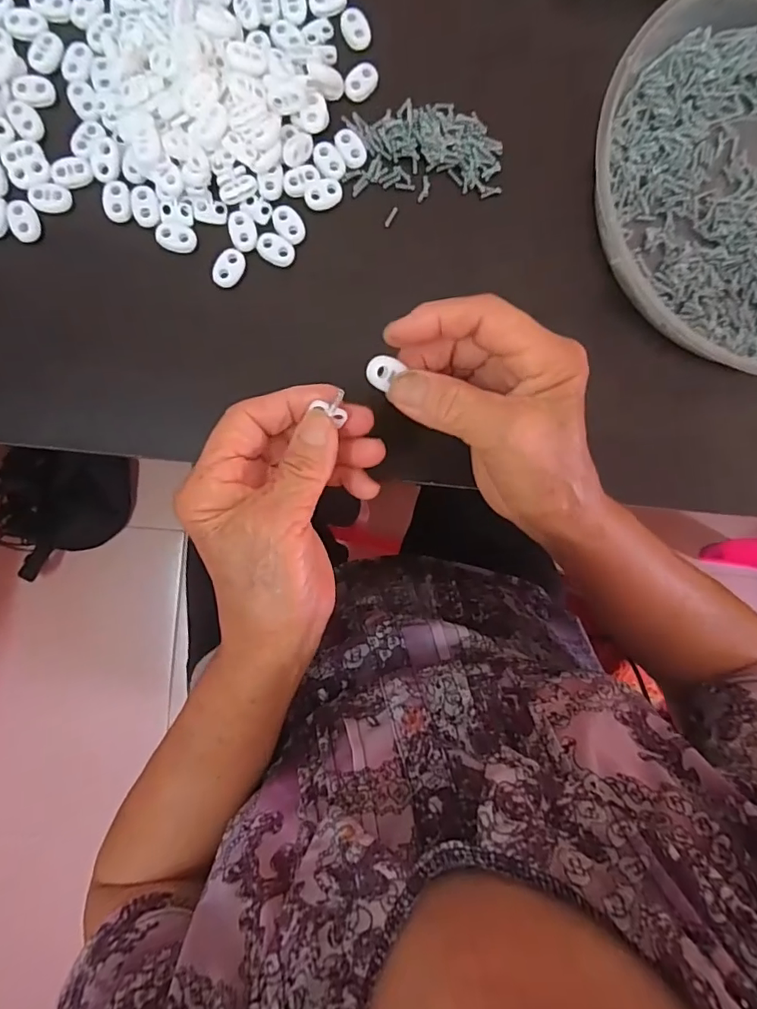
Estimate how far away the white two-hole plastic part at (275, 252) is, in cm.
30.6
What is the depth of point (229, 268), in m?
0.300
